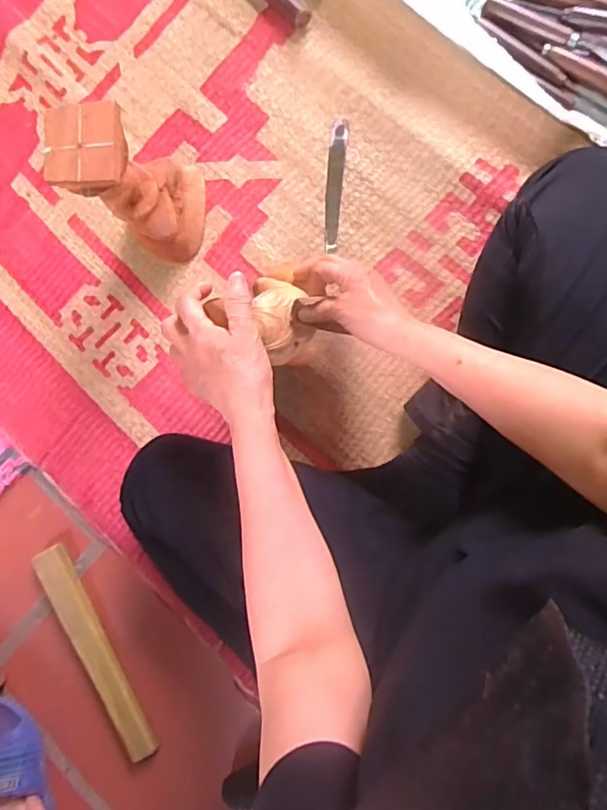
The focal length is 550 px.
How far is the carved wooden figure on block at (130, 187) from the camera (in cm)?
62.4
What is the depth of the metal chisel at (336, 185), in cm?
66.8
